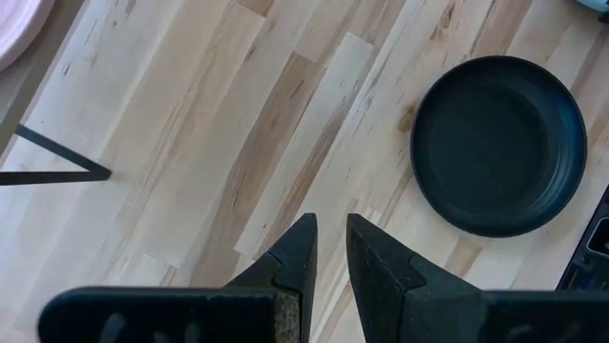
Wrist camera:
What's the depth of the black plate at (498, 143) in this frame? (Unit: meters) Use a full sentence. From the lens, the black plate at (498, 143) is about 0.353 meters away.
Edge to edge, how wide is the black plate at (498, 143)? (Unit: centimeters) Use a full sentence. The physical width of the black plate at (498, 143) comes out to 19.5 centimeters.
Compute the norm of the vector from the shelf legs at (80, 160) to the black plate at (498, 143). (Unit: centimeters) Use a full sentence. Measured in 3D, the distance from the shelf legs at (80, 160) to the black plate at (498, 143) is 47.2 centimeters.
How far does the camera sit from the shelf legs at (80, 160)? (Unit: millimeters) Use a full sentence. Looking through the camera, the shelf legs at (80, 160) is about 337 millimeters away.
